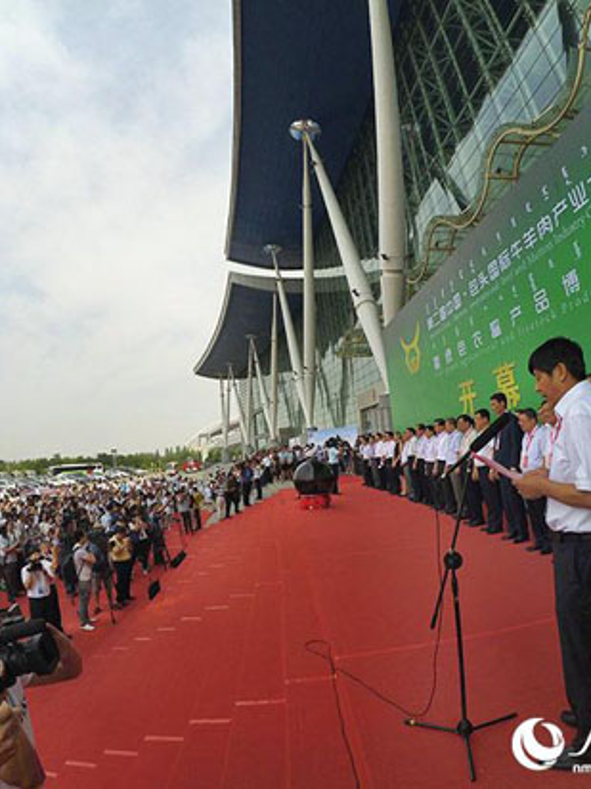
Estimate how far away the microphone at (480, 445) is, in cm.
249.0
